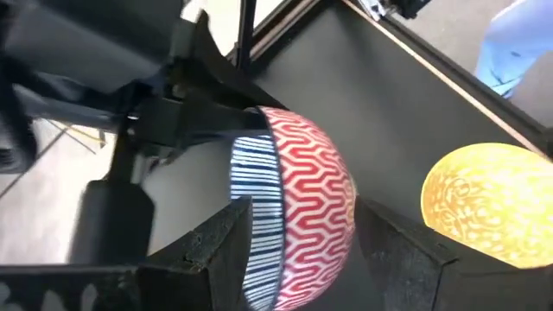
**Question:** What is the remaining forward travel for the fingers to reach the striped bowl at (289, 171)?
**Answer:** about 1.6 centimetres

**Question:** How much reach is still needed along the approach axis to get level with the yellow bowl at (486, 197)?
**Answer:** about 17.1 centimetres

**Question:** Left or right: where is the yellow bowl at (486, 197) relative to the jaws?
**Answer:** right

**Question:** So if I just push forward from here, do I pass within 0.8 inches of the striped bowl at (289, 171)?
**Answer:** yes

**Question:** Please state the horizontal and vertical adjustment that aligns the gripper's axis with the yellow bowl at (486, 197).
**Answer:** 21.4 centimetres right and 8.7 centimetres down

